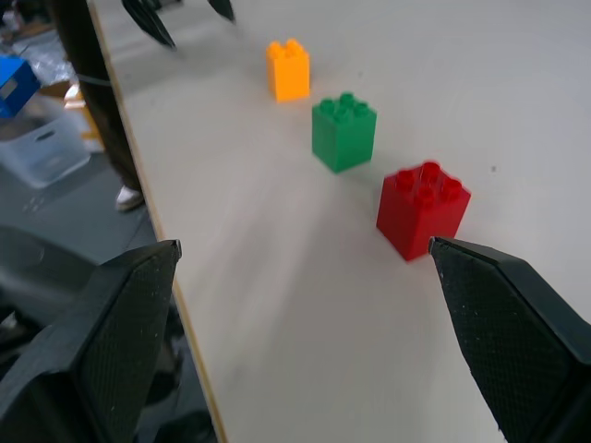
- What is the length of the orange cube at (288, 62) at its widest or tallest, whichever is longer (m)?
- about 0.050 meters
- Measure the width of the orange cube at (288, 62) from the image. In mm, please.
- about 34 millimeters
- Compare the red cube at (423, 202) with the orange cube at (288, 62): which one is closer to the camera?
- the red cube
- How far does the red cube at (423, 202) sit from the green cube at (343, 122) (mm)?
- about 83 millimeters
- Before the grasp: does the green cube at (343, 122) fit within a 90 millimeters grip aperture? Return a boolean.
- true
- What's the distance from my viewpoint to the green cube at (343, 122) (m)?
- about 0.226 meters
